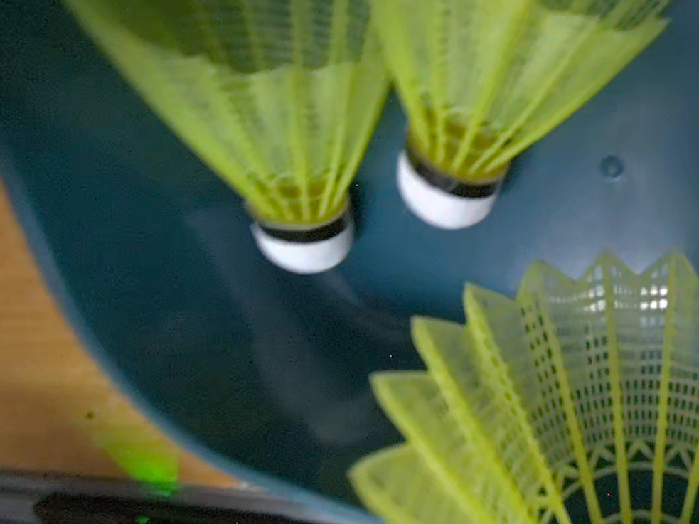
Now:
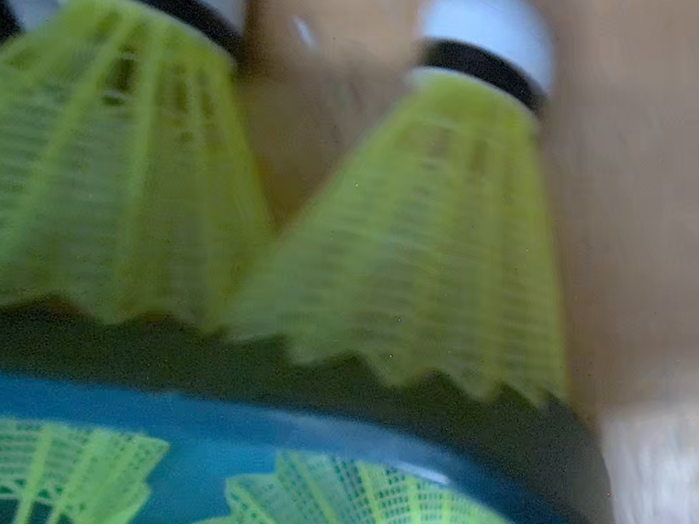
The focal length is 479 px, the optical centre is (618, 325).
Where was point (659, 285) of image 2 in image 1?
out of view
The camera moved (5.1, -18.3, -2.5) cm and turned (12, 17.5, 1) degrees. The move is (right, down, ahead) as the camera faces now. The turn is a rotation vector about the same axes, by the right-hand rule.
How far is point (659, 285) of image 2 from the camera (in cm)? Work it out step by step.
In image 1: out of view, so can't triangulate
Estimated depth ≈ 12.8 cm
